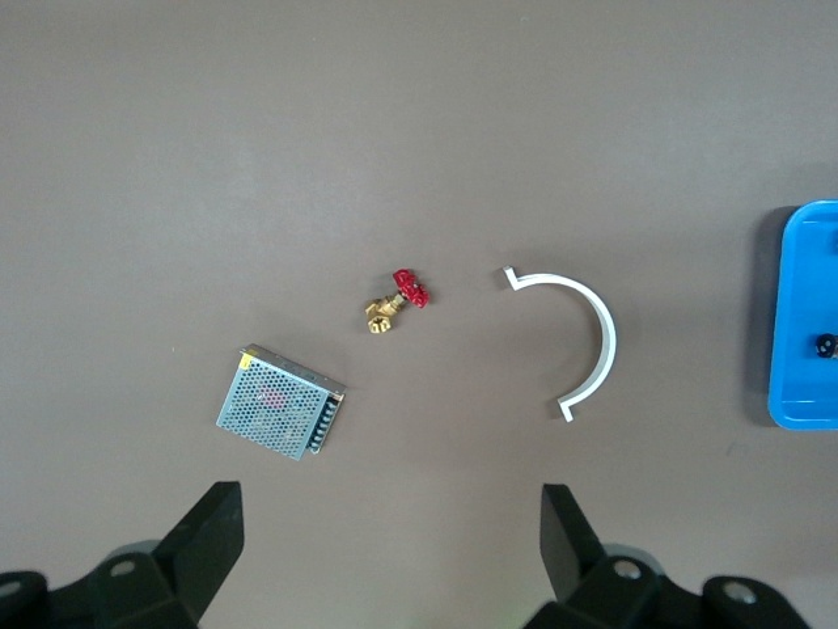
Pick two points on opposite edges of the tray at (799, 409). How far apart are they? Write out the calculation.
Actual size ≈ 26.0 cm
Opposite edges: (802, 206), (802, 430)
Apparent size = 430 − 206 = 224 px
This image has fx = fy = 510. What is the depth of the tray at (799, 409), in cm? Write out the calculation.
Distance = focal length × actual size ÷ apparent size = 510 × 26.0 ÷ 224 = 59.2 cm
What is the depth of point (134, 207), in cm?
59.6
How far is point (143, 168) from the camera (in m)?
0.59
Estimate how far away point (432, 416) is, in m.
0.63
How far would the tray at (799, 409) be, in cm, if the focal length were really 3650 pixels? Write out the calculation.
Distance = focal length × actual size ÷ apparent size = 3650 × 26.0 ÷ 224 = 423.7 cm
